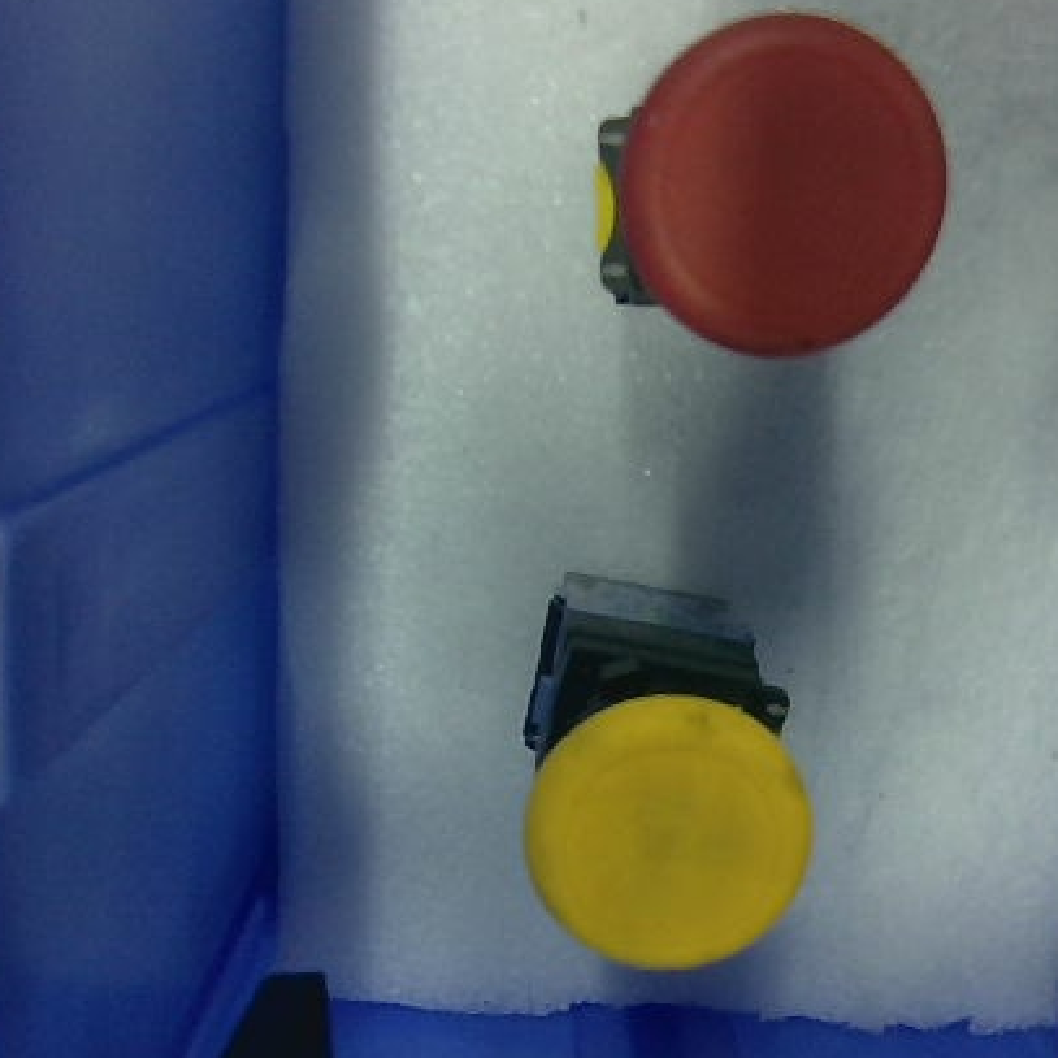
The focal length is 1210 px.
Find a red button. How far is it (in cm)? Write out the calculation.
Location: (781, 188)
Opposite edges: (663, 304), (904, 63)
Size in the image = √((904 − 663)² + (304 − 63)²) = 341 px
Physical size ≈ 3.8 cm
Distance from the camera = focal length × physical size / size in the image = 1210 × 3.8 / 341 = 13.5 cm
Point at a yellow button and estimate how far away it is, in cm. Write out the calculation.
Location: (671, 817)
Opposite edges: (526, 831), (809, 831)
Size in the image = 809 − 526 = 283 px
Physical size ≈ 3.7 cm
Distance from the camera = focal length × physical size / size in the image = 1210 × 3.7 / 283 = 15.8 cm
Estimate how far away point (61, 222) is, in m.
0.131
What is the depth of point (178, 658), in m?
0.179
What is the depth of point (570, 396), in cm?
21.9
